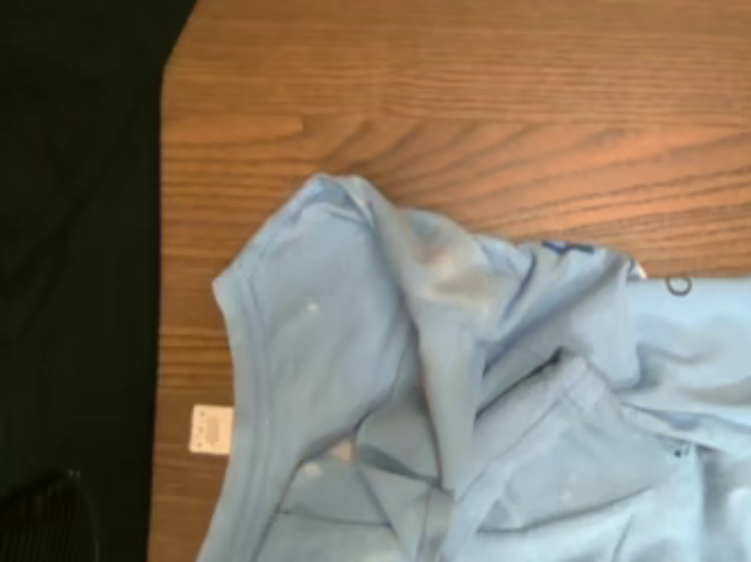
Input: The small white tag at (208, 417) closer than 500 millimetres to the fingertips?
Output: yep
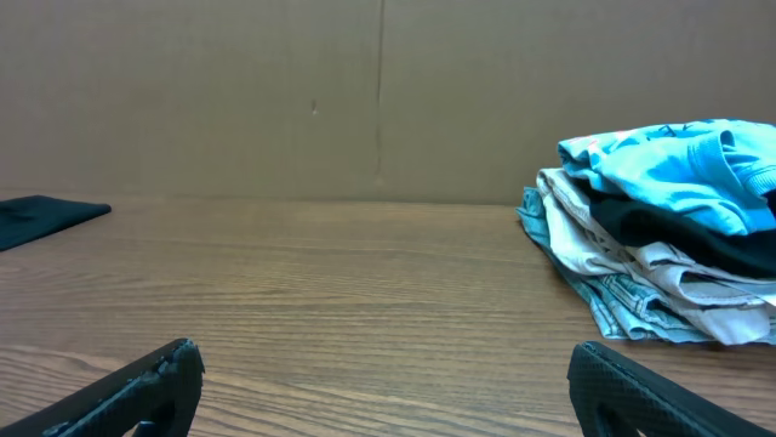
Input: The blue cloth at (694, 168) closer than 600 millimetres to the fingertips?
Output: yep
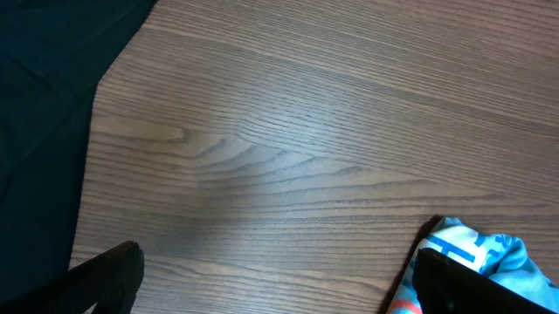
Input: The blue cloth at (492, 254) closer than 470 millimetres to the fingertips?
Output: yep
